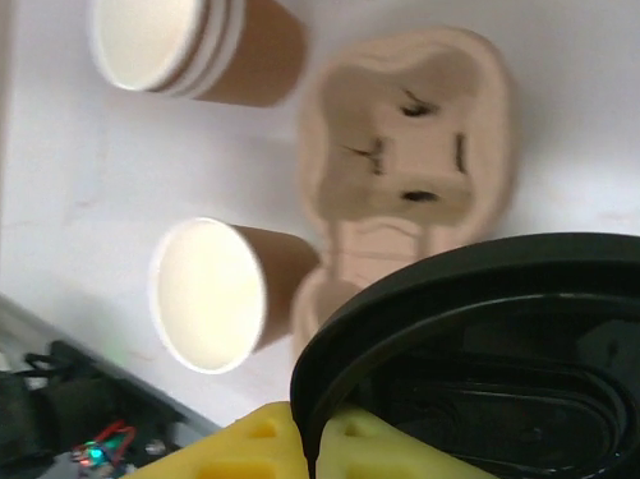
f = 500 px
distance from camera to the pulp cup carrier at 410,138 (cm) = 28.0
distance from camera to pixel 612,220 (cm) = 25.0
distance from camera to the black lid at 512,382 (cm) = 8.9
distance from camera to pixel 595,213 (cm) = 25.4
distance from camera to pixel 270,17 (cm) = 29.1
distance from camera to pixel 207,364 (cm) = 28.1
